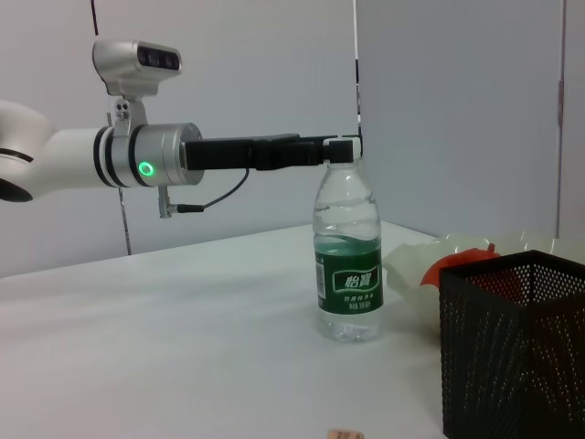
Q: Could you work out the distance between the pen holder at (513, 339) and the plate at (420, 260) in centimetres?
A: 29.3 cm.
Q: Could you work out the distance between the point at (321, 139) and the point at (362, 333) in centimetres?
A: 17.2 cm.
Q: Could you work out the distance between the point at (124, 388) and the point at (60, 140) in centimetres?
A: 23.5 cm.
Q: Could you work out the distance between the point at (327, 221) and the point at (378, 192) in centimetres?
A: 47.6 cm.
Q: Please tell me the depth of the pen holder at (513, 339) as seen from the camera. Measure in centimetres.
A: 27.4 cm.
